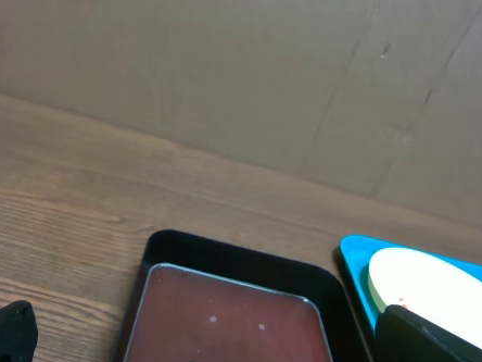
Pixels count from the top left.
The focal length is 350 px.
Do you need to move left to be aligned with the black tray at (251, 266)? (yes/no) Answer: No.
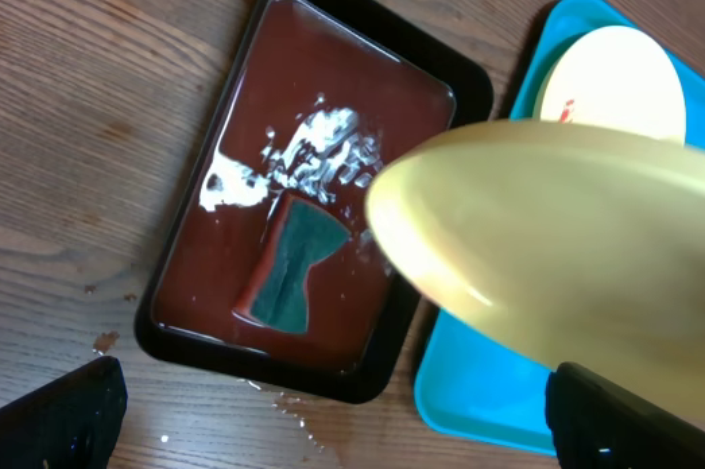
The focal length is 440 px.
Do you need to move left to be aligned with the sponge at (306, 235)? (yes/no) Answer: Yes.
